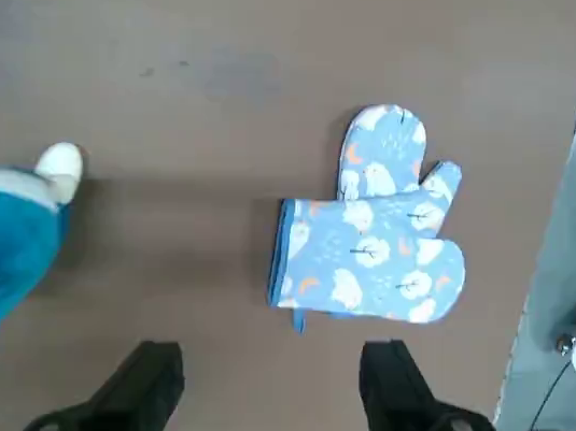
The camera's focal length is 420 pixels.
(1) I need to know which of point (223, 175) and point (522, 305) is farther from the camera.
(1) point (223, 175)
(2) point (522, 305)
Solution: 2
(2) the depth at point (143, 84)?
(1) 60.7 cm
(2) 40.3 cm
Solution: 2
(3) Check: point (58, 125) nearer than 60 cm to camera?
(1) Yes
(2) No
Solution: 1
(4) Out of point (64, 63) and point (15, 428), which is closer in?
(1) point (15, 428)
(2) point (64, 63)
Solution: 2
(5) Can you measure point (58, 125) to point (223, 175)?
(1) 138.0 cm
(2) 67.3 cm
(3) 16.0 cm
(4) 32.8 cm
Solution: 3
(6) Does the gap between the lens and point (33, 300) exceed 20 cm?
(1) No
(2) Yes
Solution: 2
